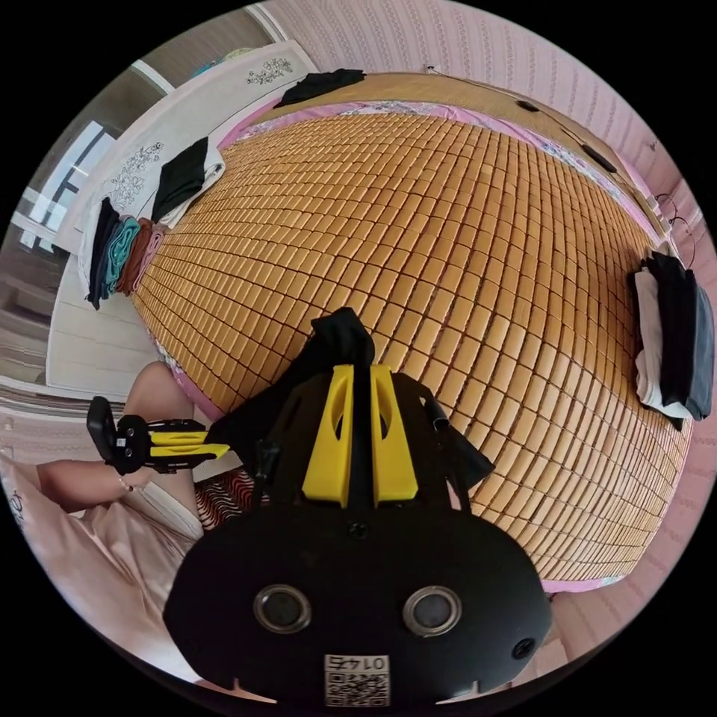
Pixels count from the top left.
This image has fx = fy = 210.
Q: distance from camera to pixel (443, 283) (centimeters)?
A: 21.0cm, roughly.
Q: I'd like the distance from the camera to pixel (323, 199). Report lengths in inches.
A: That's 11.0in.
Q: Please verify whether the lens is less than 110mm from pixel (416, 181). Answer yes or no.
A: No.
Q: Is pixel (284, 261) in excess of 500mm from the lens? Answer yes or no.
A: No.
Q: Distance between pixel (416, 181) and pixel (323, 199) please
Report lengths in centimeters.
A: approx 15.4cm
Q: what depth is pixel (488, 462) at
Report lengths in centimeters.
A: Roughly 17.2cm from the viewpoint.
